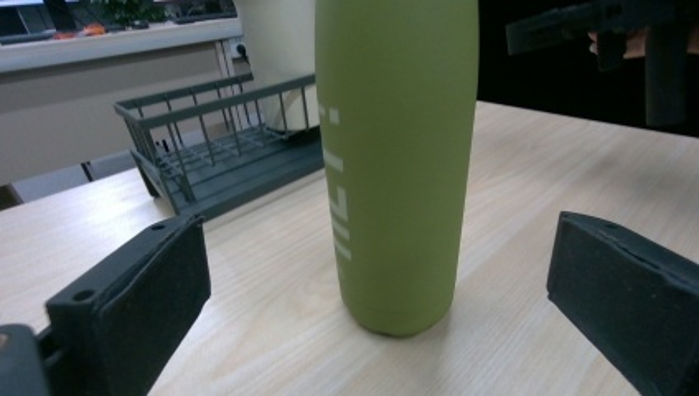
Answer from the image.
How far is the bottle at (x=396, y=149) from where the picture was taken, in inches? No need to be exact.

about 6 in

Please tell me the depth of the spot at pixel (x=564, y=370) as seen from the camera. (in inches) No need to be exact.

about 7 in

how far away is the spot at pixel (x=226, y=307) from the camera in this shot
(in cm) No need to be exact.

about 23 cm

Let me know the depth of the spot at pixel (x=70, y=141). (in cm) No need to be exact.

about 133 cm

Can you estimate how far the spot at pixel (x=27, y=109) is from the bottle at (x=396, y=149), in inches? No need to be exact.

about 62 in

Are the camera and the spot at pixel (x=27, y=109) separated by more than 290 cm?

no

